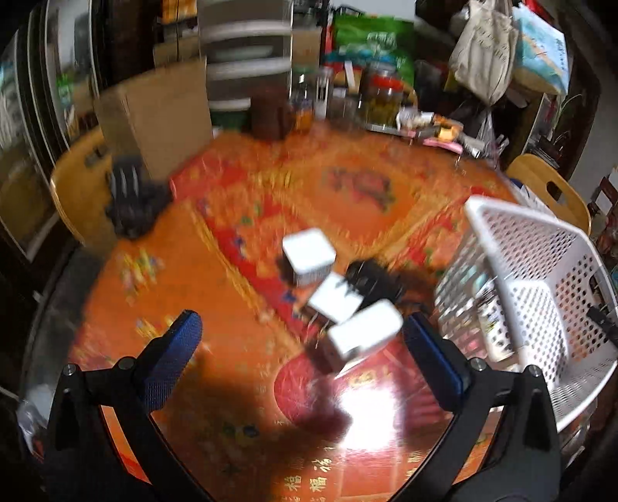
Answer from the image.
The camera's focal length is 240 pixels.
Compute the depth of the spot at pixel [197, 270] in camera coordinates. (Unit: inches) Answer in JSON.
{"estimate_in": 12.3}
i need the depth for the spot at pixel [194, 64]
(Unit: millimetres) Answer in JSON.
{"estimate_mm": 373}
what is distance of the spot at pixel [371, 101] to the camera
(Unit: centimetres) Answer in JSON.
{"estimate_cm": 58.2}
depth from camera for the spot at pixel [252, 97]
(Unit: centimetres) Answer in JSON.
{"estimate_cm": 49.4}
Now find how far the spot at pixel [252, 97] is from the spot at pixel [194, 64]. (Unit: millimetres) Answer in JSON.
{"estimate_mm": 172}
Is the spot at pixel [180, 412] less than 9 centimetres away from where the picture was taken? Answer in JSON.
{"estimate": false}
